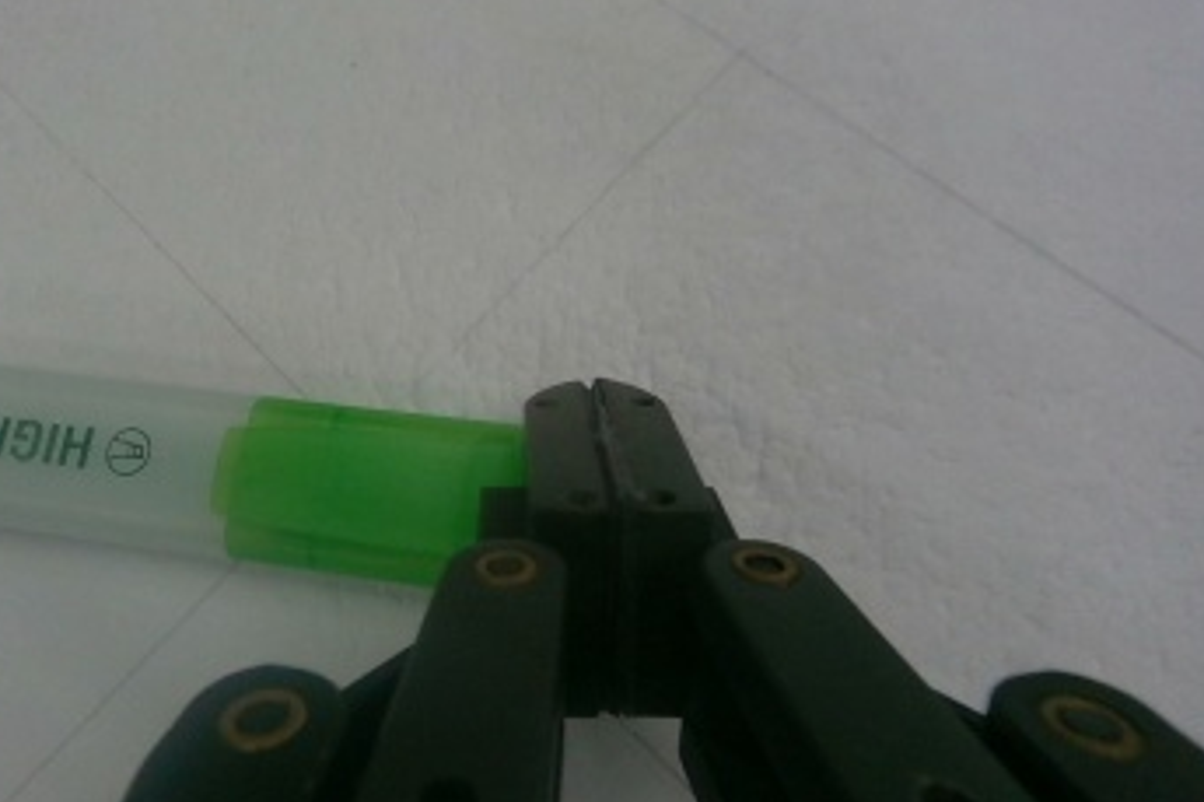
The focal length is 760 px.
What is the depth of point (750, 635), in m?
0.061
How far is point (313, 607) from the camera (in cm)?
11.4
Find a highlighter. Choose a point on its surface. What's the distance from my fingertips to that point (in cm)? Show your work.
Where the fingertips would meet: at (580, 446), depth: about 11.2 cm
Highlighter: at (155, 467), depth: about 11.2 cm
Ahead = object depth - fingertip depth = 11.2 - 11.2 = 0.0 cm
Right of the fingertips: about -6.3 cm
Down from the fingertips: about 0.3 cm
Distance = sqrt(ahead^2 + right^2 + down^2) = sqrt(0.0^2 + (-6.3)^2 + 0.3^2) = 6.3 cm
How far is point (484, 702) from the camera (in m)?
0.054
